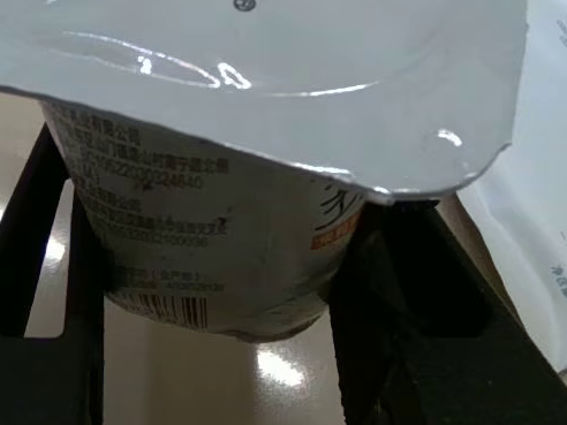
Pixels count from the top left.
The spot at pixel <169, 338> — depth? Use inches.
5.7 inches
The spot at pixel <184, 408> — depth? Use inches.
5.6 inches
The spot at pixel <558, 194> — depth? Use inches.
6.8 inches
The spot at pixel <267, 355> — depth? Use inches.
5.9 inches
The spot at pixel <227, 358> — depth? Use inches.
5.8 inches
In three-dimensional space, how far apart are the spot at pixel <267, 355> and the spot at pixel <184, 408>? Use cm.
1.9 centimetres
